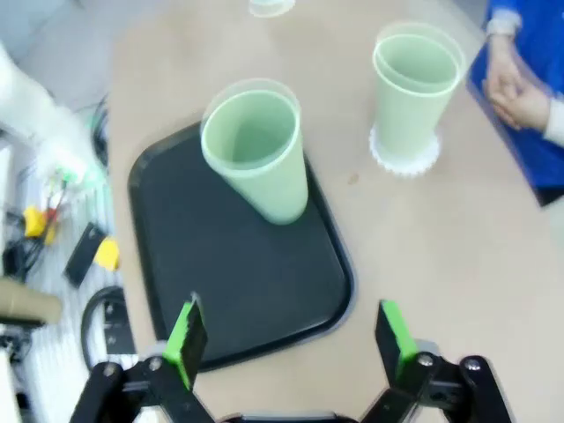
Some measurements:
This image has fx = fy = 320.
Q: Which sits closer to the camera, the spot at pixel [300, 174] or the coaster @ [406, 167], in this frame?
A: The spot at pixel [300, 174], by the look of it.
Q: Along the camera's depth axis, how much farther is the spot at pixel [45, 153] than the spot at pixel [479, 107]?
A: Roughly 0.174 m farther from the camera.
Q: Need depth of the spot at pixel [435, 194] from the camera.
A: Looks like 0.381 m.
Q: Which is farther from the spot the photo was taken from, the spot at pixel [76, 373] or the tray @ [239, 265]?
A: The more distant is the spot at pixel [76, 373].
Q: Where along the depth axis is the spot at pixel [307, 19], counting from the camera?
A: The depth is 0.501 m.
